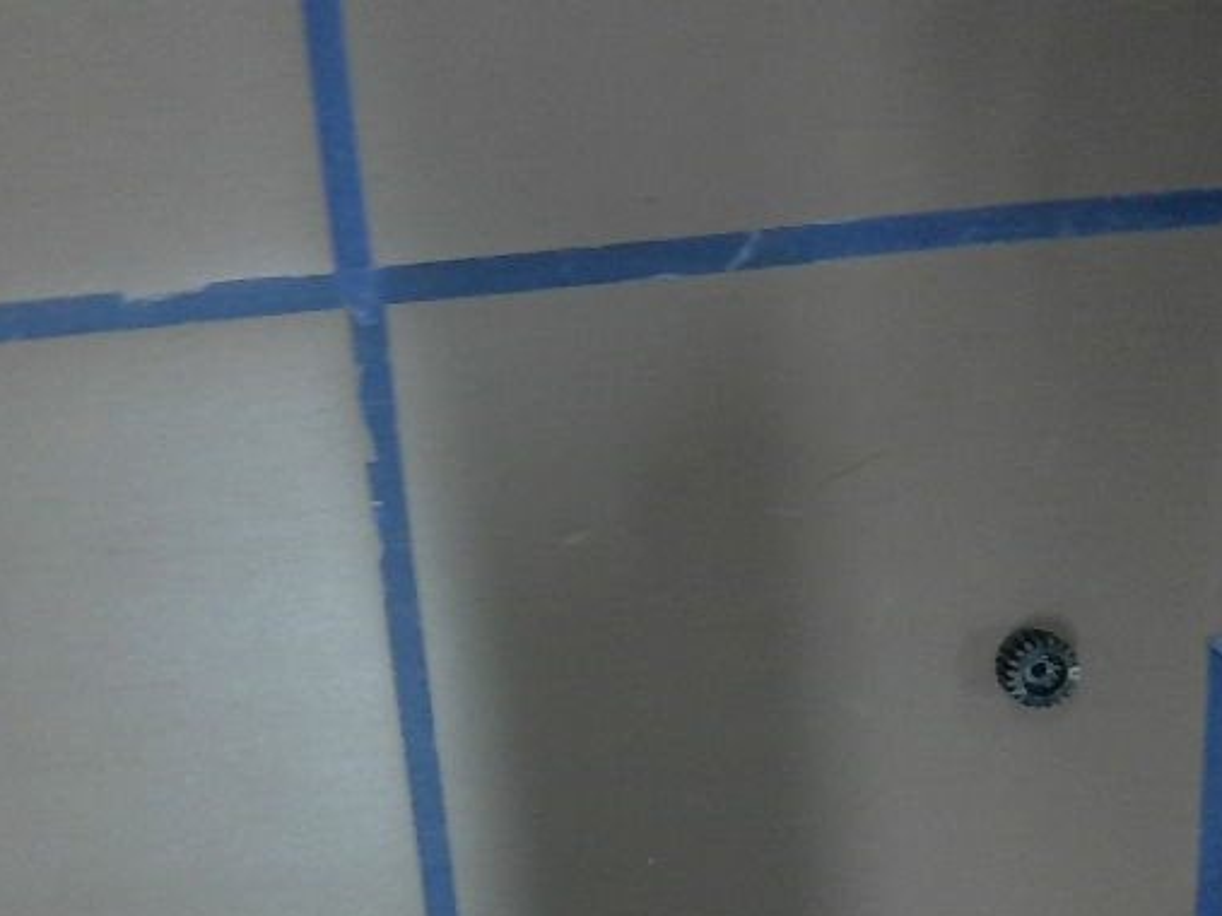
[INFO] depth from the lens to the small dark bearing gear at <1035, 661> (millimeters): 330
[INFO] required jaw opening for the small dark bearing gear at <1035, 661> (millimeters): 25
